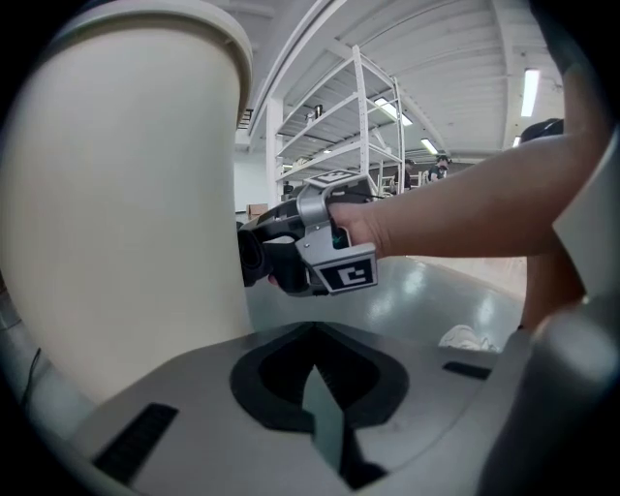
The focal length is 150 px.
Between the spot at <375, 250> and the spot at <276, 133>, the one closer to the camera is the spot at <375, 250>.
The distance separating the spot at <256, 129> and the spot at <273, 255> is roughly 4.5 meters.
The distance from the camera to the spot at <256, 129> is 3.1 meters.
The camera's distance to the spot at <242, 141> comes out to 3.7 meters.
In this image, the depth of the spot at <273, 255> is roughly 0.2 meters.
Of the two, the spot at <308, 132> and the spot at <308, 287>, the one nearest the camera is the spot at <308, 287>.
